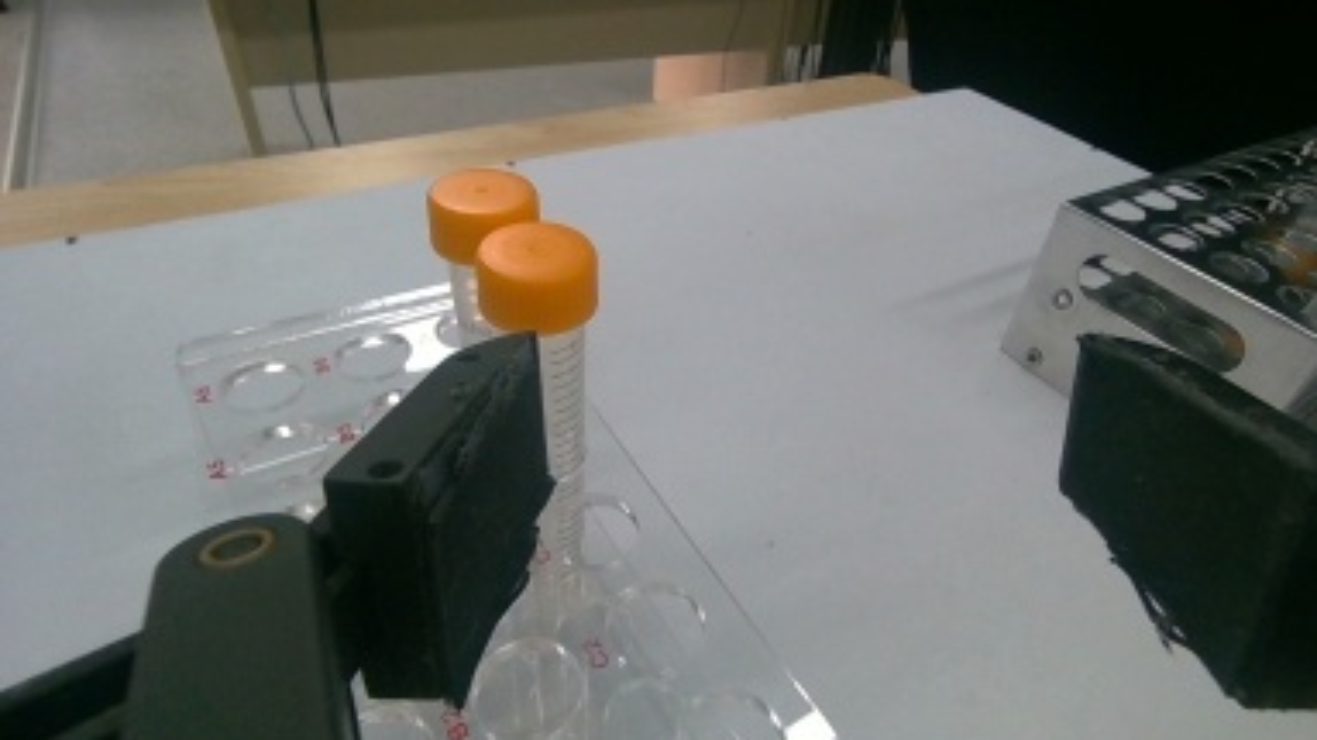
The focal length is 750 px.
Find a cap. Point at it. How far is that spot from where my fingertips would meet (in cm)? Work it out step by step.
Where the fingertips would meet: pixel (794, 381), depth ≈ 11.2 cm
Cap: pixel (483, 201), depth ≈ 14.1 cm
Forward = object depth - fingertip depth = 14.1 - 11.2 = 2.9 cm
Right of the fingertips ≈ -5.6 cm
Down from the fingertips ≈ -3.4 cm
Straight-line distance = √(forward² + right² + down²) = √(2.9² + (-5.6)² + (-3.4)²) = 7.2 cm
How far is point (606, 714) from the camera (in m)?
0.123
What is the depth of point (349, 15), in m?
1.320
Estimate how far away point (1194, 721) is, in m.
0.208
